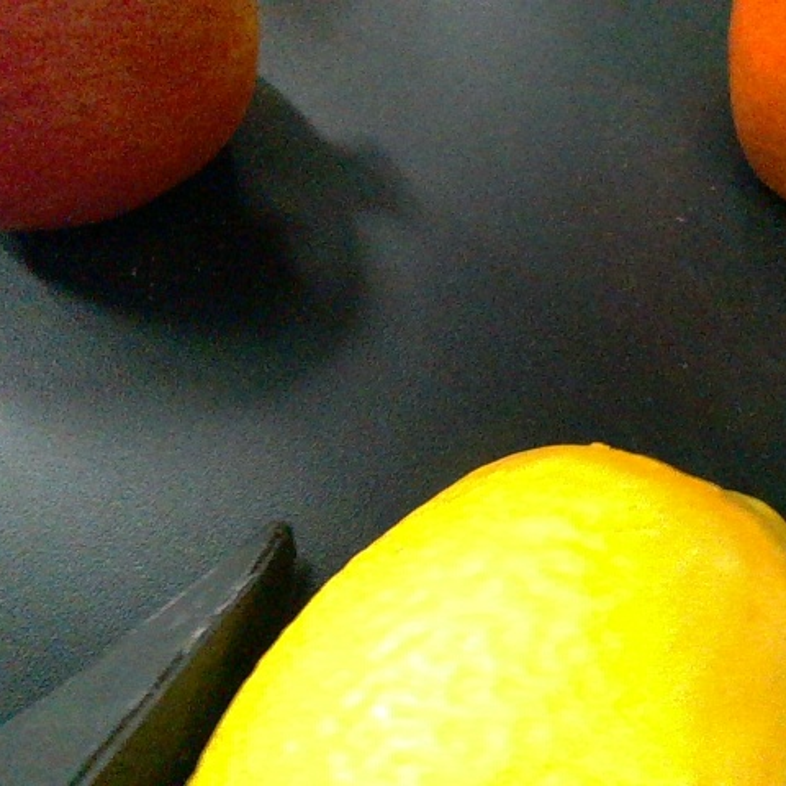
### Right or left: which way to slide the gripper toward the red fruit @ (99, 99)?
left

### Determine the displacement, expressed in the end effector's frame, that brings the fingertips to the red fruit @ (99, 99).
left: 5.9 cm, up: 6.2 cm, forward: 1.8 cm

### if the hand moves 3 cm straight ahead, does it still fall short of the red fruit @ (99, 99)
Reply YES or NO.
NO

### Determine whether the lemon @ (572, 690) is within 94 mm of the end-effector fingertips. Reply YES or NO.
YES

